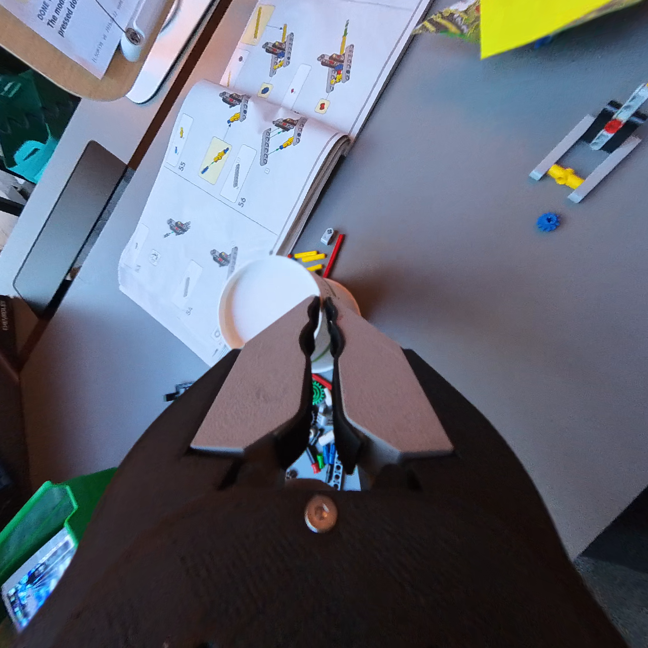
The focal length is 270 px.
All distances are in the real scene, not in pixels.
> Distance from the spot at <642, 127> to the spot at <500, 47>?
0.117m
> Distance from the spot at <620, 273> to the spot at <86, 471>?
0.574m
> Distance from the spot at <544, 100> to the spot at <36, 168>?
1.857m
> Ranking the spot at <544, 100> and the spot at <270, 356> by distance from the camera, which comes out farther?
the spot at <544, 100>
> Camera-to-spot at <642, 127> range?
0.197m
